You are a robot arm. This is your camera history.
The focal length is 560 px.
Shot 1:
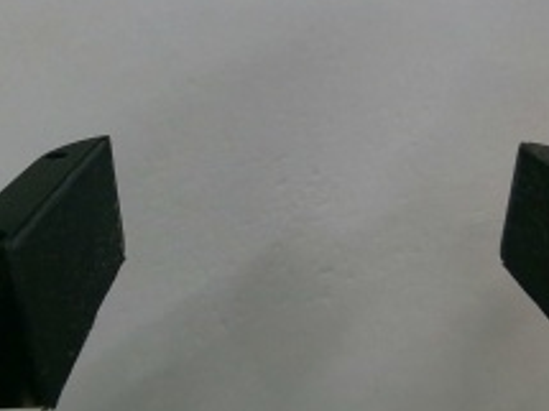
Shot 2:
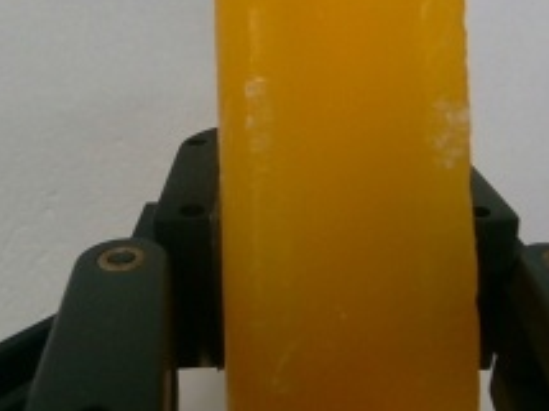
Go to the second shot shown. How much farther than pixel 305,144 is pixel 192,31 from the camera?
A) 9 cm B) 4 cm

A

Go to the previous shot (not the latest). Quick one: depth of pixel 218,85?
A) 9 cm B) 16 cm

B

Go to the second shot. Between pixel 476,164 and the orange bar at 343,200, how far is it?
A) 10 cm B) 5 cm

A

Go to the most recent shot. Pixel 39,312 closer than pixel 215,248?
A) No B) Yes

A

